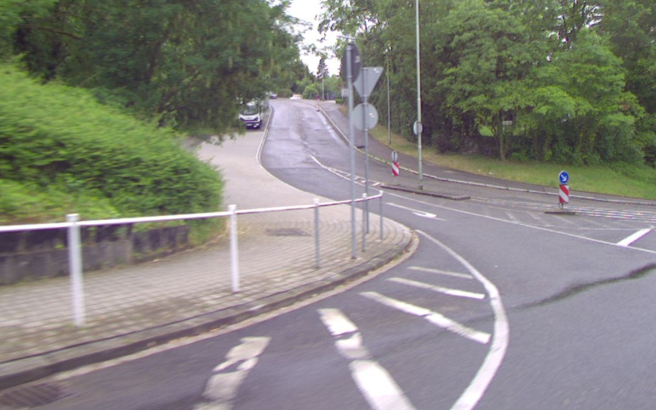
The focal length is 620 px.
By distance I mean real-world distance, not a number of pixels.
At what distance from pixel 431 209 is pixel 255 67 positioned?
9039mm

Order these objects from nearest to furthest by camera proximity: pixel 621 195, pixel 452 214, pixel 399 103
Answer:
1. pixel 452 214
2. pixel 621 195
3. pixel 399 103

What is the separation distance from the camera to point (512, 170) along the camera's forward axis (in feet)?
116

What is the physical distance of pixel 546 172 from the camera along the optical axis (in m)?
34.7

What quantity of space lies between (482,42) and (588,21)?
6.40 meters

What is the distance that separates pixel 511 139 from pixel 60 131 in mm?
33217

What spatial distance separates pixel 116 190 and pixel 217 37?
194 inches

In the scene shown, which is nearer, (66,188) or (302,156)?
(66,188)

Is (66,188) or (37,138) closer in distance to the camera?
(37,138)

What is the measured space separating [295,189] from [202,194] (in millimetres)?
13280

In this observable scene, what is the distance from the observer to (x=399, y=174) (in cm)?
3404

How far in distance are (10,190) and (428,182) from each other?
25591 mm

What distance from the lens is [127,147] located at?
30.2 feet

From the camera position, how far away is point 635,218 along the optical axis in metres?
20.6

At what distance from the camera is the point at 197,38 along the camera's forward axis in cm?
1315

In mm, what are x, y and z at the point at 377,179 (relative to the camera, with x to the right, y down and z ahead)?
(2421, -1233, 31080)

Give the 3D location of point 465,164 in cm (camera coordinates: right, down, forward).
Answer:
(799, -235, 3708)

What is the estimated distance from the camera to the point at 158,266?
8.25 meters

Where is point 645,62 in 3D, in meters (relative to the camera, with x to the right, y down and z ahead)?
(18.84, -8.21, 38.31)

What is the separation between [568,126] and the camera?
38623 mm

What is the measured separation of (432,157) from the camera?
129 ft

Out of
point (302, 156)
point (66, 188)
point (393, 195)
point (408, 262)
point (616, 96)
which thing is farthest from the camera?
point (302, 156)

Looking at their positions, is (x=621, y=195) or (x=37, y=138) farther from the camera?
(x=621, y=195)
